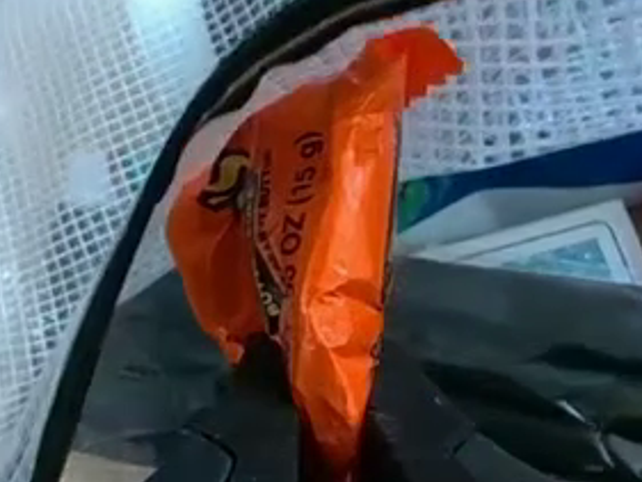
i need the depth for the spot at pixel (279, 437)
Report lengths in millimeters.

It's roughly 72 mm from the lens.

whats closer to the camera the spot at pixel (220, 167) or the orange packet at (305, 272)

The orange packet at (305, 272), I think.

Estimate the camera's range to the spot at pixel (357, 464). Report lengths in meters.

Depth: 0.080 m.

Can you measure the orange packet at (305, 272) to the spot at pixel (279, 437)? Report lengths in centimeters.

Somewhere around 2.2 cm.

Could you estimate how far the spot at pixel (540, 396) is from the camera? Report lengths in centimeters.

About 14.8 cm from the camera.

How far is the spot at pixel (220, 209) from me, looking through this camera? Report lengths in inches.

About 4.3 in.

